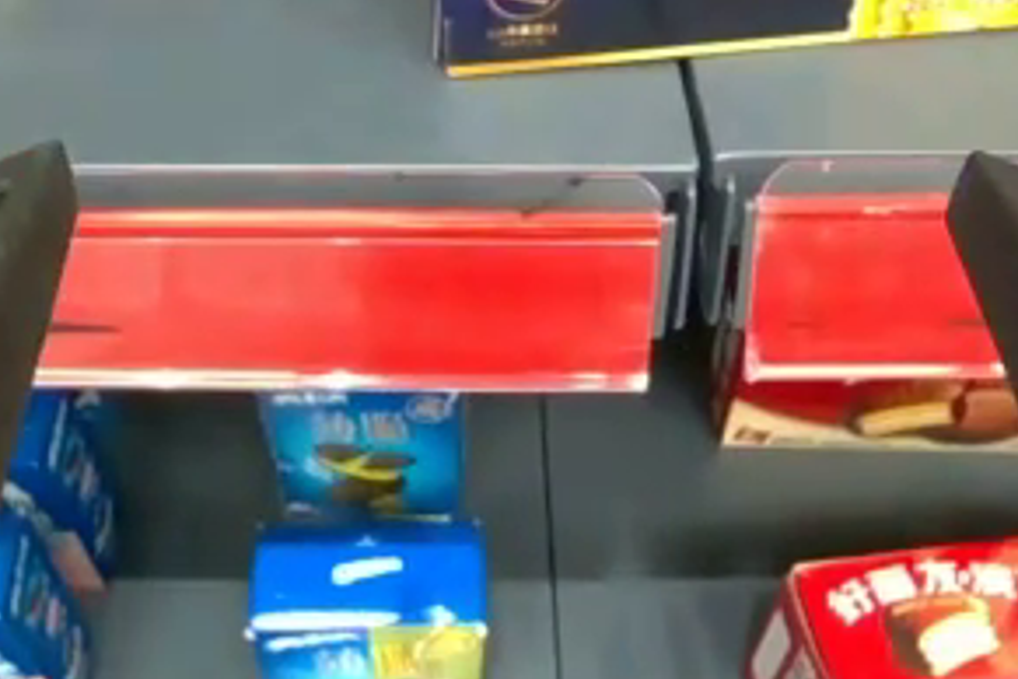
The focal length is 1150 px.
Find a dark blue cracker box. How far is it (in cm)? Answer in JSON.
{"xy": [369, 628], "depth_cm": 45.9}
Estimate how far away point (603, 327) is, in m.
0.240
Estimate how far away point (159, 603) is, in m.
0.577
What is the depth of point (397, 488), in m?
0.570
